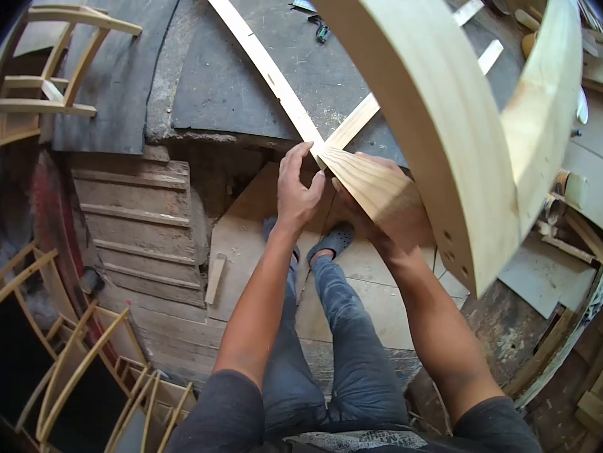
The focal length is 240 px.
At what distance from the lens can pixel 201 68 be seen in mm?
486

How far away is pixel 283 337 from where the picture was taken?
0.487 m

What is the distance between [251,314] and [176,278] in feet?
2.779

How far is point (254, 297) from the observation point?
13.17 inches

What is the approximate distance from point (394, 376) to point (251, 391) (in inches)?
14.94

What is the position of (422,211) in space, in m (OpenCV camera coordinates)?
(0.073, -0.009, 0.129)

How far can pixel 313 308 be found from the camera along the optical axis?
3.809 ft

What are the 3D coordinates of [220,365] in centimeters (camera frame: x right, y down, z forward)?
(-12.2, 20.2, 28.8)

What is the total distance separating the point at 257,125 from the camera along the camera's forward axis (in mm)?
561

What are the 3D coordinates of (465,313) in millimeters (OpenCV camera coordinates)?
(1043, 553, 1154)

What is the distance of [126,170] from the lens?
0.646 m

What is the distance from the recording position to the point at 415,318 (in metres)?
0.276

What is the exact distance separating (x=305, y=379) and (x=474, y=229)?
0.499 m

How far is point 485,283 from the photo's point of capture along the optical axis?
10.2 cm

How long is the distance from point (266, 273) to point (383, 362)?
0.379 meters

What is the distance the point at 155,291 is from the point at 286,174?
1114mm

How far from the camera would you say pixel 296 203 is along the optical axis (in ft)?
1.169
